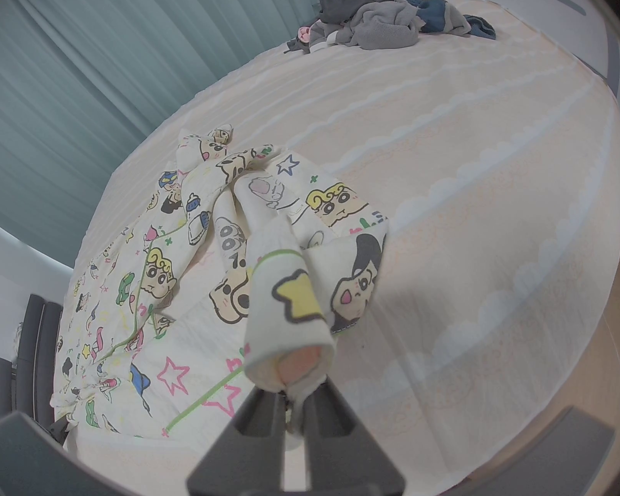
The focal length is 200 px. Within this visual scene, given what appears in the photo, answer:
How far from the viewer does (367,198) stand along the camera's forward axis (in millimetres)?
141

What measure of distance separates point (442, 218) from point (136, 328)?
0.268 meters

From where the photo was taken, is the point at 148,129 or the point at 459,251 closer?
the point at 459,251

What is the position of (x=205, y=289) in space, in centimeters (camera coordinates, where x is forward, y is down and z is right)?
(14.4, 3.3, -8.3)

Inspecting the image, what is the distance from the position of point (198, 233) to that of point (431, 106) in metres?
0.265

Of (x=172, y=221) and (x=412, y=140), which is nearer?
(x=412, y=140)

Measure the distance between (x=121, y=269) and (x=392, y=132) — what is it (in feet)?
1.234

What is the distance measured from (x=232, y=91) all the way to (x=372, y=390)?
67.3 cm

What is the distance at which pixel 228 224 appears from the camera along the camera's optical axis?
14.7 centimetres

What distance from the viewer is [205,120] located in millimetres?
413

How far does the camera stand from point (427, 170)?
0.444ft

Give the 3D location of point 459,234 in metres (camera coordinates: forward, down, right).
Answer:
(0.106, -0.009, 0.091)

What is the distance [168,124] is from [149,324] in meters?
0.985

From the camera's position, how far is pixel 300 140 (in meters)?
0.207

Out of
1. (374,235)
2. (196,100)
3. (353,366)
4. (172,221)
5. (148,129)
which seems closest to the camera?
(353,366)

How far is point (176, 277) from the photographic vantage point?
0.487 ft

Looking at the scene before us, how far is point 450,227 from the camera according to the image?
110 mm

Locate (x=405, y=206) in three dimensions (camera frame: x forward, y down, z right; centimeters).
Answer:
(12.7, -2.8, 6.4)

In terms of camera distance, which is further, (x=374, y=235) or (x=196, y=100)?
(x=196, y=100)

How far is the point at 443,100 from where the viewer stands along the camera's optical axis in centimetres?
17.0

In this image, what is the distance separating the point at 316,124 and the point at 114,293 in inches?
13.61

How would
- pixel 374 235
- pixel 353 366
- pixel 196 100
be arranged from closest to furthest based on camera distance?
pixel 353 366
pixel 374 235
pixel 196 100

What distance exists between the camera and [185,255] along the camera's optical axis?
15.5 centimetres
